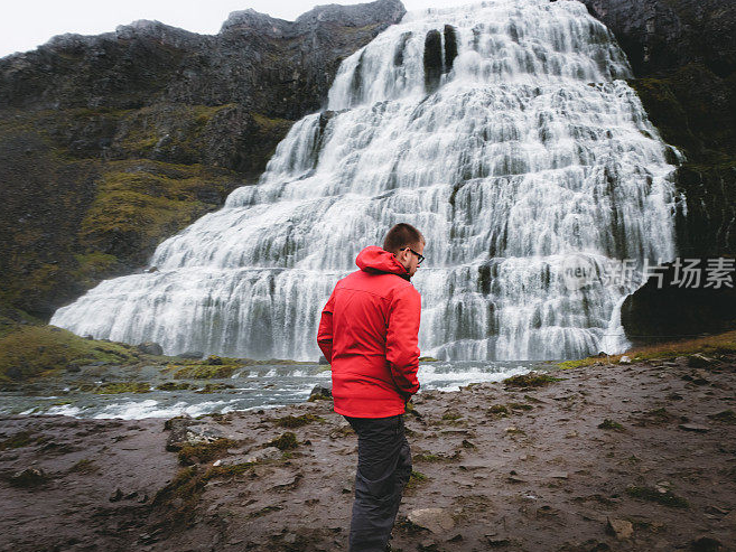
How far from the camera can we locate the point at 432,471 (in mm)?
5050

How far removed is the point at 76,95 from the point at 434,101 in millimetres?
54933

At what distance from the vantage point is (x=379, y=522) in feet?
9.96

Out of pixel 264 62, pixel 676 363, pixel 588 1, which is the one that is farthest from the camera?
pixel 264 62

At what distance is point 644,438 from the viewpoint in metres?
5.35

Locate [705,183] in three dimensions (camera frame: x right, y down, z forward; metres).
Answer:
(17.00, -4.69, 22.54)

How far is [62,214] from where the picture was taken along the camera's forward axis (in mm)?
40294

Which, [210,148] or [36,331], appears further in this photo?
[210,148]

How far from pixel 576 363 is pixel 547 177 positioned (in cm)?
1431

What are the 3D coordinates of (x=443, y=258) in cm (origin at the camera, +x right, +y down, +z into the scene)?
(436, -105, 2583)

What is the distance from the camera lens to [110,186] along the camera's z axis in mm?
45718

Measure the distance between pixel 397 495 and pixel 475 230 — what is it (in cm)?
2389

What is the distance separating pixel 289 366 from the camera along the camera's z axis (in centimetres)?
2001

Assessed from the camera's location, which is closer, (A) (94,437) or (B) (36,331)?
(A) (94,437)

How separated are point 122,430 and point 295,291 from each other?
1768 centimetres

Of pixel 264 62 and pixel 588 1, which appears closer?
pixel 588 1

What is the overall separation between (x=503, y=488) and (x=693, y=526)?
1.56 metres

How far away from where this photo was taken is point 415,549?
134 inches

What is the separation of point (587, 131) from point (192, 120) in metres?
48.5

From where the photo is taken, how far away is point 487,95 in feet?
118

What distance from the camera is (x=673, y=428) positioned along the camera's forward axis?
5.54m

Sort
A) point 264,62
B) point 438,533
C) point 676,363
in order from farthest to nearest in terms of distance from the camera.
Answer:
point 264,62 > point 676,363 > point 438,533

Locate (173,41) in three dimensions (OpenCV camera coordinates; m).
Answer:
(-33.90, -40.72, 76.43)
